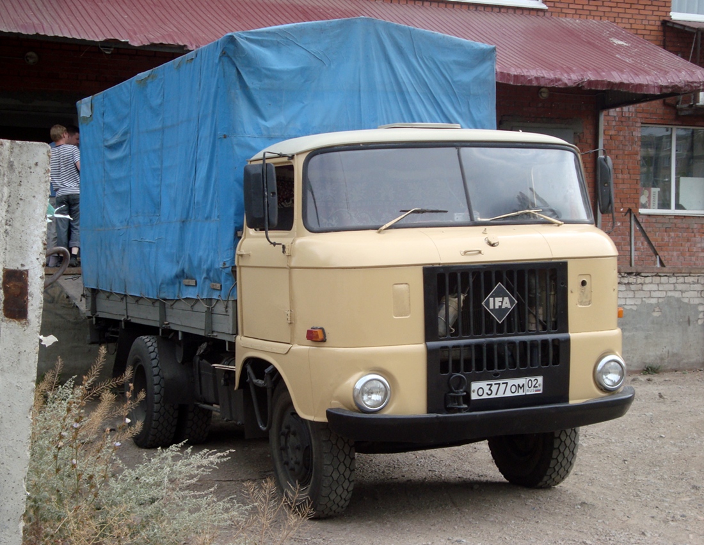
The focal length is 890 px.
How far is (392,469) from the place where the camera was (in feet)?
22.2

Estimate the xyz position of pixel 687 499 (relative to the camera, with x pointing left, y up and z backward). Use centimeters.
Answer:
(-226, -153, -597)

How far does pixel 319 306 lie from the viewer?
5.05m

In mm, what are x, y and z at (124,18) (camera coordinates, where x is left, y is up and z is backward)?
(2793, 3119, -10867)

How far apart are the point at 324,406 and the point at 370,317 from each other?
56cm

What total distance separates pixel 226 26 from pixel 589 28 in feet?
19.5

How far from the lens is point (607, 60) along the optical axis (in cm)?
1240

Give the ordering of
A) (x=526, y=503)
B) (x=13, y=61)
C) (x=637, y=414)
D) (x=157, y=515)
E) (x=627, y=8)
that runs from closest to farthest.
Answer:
(x=157, y=515), (x=526, y=503), (x=637, y=414), (x=13, y=61), (x=627, y=8)

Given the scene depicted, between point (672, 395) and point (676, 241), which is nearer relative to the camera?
point (672, 395)

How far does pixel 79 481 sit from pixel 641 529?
3.24 m

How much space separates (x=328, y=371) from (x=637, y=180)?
425 inches

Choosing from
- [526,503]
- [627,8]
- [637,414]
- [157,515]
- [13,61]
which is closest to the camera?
[157,515]

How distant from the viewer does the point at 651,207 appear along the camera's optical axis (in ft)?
48.7

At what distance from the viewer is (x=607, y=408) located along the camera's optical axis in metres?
5.26

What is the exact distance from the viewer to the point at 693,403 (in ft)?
31.5

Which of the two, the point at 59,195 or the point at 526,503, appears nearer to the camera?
the point at 526,503

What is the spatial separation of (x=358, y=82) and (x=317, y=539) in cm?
331

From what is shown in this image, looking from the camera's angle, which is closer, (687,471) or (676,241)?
(687,471)

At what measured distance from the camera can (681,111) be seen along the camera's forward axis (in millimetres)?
14570

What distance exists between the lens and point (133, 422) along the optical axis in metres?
7.80

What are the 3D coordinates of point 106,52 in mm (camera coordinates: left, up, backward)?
(3087, 2761, -11133)

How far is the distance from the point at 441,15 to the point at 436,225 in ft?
28.9

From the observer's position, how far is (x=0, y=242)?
346 centimetres
